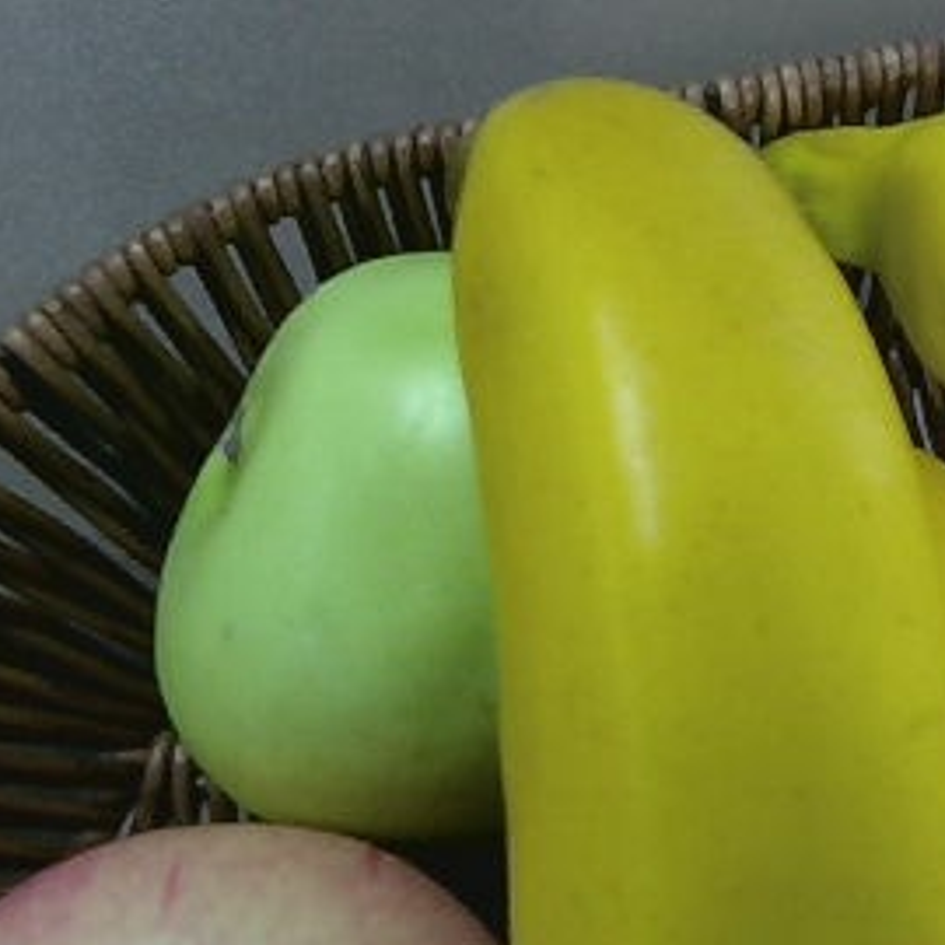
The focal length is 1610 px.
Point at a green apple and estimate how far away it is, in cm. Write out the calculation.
Position in the image: (327, 582)
Edge pixels: (303, 302), (336, 826)
Span in the image = √((336 − 303)² + (826 − 302)²) = 525 px
True span ≈ 6.2 cm
Depth = focal length × true span ÷ span in the image = 1610 × 6.2 ÷ 525 = 19.0 cm
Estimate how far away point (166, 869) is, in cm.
17.6
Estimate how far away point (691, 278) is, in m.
0.153
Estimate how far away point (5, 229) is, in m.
0.258
